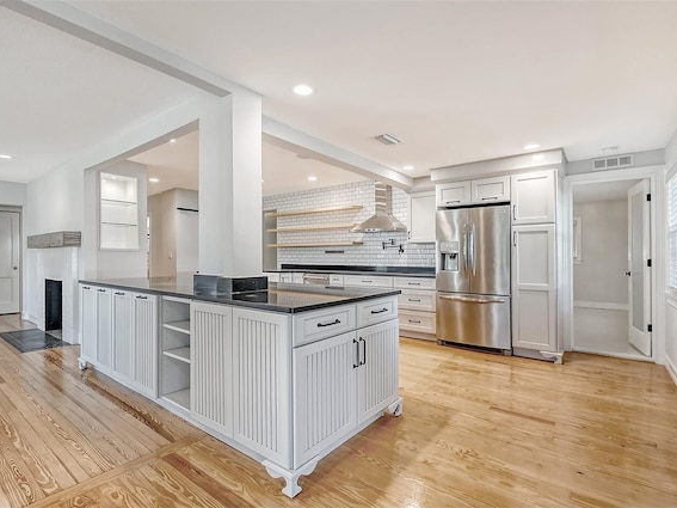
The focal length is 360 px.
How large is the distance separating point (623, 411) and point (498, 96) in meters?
2.60

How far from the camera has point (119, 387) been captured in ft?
10.4

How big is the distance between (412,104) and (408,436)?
248 centimetres

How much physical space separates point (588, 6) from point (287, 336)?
220 cm

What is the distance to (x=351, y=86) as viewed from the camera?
2628 millimetres

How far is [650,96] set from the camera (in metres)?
2.79

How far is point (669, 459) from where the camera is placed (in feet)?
7.10

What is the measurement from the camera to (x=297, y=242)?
7.30m

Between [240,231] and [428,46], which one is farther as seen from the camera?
[240,231]

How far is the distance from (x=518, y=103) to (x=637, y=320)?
3.55 metres

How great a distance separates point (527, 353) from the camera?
438 centimetres

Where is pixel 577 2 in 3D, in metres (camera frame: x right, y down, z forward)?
(1.15, -1.21, 1.78)

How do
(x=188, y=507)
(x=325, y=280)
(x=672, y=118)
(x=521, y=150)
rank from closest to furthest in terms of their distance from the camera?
(x=188, y=507) < (x=672, y=118) < (x=521, y=150) < (x=325, y=280)

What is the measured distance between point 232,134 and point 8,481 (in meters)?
2.35

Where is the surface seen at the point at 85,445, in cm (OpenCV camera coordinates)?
(-157, 119, 221)

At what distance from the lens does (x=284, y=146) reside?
11.5 feet

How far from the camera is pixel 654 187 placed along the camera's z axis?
4.07 meters

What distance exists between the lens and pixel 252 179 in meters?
2.63

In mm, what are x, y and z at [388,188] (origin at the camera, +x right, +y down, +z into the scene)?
(827, -1092, 6036)

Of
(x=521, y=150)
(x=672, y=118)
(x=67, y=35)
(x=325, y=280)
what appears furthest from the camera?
(x=325, y=280)

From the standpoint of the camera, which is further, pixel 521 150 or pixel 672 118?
pixel 521 150

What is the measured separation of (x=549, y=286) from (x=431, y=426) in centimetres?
255
